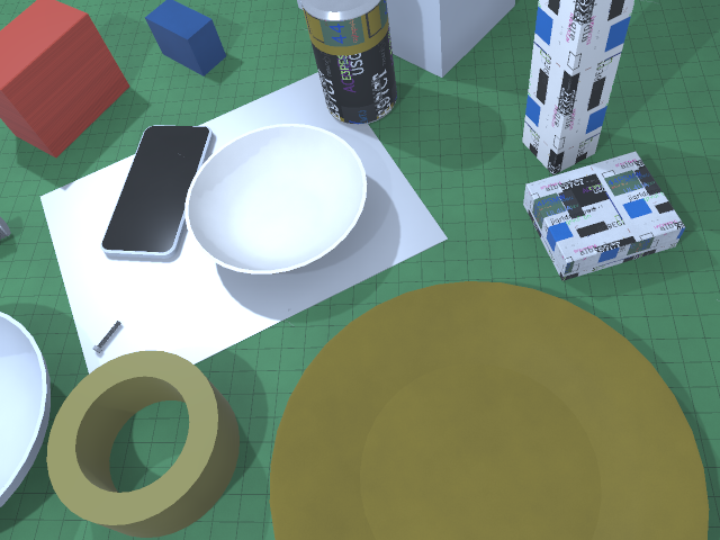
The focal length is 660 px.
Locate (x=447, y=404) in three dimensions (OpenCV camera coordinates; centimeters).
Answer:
(6.0, 9.2, 45.5)

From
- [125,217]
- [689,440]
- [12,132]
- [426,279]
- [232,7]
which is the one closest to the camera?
[689,440]

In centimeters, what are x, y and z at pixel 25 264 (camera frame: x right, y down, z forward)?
(-28.9, -0.4, 57.1)

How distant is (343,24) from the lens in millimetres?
501

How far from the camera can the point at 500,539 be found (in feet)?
1.338

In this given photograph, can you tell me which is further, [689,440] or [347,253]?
[347,253]

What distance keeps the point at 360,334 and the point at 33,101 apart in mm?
366

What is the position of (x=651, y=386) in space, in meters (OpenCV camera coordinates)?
(0.188, 0.075, 0.426)

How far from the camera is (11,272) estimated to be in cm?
56.8

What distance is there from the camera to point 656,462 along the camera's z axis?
1.338 feet

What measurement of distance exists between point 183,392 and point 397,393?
0.477 ft

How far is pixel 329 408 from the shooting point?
45.4 centimetres

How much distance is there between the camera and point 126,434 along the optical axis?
18.88 inches

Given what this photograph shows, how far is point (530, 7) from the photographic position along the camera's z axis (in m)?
0.650

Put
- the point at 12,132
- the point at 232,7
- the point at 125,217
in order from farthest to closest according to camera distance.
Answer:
the point at 232,7
the point at 12,132
the point at 125,217

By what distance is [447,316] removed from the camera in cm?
47.6

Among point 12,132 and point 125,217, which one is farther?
point 12,132

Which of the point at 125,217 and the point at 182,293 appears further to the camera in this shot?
the point at 125,217

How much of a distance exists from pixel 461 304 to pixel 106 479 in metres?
0.275

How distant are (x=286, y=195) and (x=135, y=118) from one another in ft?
0.634

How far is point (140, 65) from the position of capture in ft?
2.240

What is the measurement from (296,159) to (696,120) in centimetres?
33.9

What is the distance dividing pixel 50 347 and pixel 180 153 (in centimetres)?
20.1
